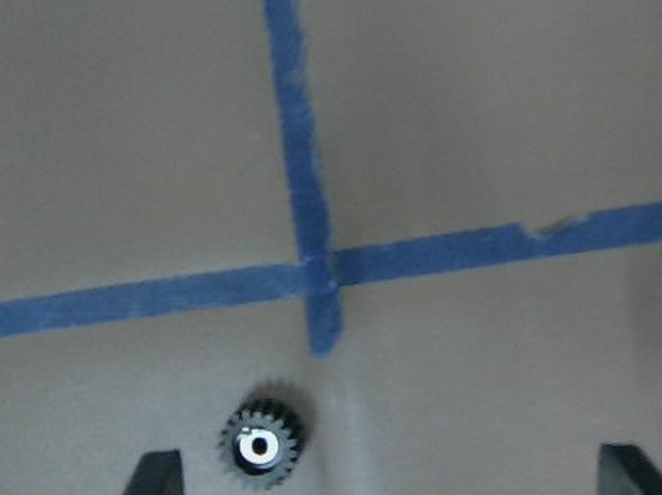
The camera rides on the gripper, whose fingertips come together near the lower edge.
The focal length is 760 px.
Operator check: the small dark toothed bearing gear left or right of TCP?
left
How far in front of the tool tip does the small dark toothed bearing gear sit along the tool axis, ignoring sideways offset (centimetres)?
4.6 cm
